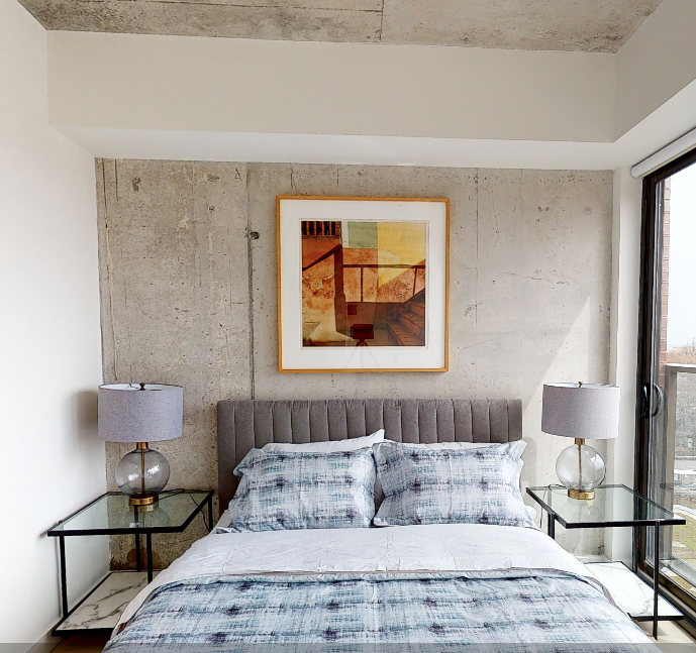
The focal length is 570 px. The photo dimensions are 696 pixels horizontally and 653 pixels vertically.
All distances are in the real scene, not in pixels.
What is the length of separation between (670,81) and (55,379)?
117 inches

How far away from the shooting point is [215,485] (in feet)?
10.6

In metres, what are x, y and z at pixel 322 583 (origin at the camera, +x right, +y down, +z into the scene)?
(-0.09, 0.92, 2.03)

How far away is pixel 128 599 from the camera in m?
2.83

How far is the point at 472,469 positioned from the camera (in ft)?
9.04

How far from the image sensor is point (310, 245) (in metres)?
3.18

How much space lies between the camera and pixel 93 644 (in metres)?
2.61

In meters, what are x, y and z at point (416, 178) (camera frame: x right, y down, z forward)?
(0.39, -0.85, 3.23)

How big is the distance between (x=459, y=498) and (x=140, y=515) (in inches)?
61.3

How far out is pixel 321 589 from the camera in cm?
197

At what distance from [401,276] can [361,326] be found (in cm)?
37

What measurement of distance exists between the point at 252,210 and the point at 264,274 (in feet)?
1.19

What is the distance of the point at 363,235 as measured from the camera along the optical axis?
319cm

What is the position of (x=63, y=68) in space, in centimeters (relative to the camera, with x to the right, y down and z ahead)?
(-133, -120, 264)

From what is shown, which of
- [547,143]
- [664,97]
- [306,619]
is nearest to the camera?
[306,619]

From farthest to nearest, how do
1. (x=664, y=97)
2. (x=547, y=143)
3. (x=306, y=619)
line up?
(x=547, y=143) > (x=664, y=97) > (x=306, y=619)

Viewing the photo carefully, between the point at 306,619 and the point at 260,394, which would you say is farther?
the point at 260,394

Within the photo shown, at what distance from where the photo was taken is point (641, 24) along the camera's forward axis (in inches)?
99.2

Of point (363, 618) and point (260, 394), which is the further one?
point (260, 394)

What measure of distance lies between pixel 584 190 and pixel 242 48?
2.04m

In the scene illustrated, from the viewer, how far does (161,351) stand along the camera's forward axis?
317 cm

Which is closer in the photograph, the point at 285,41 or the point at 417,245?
the point at 285,41

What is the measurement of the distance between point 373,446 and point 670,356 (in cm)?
162
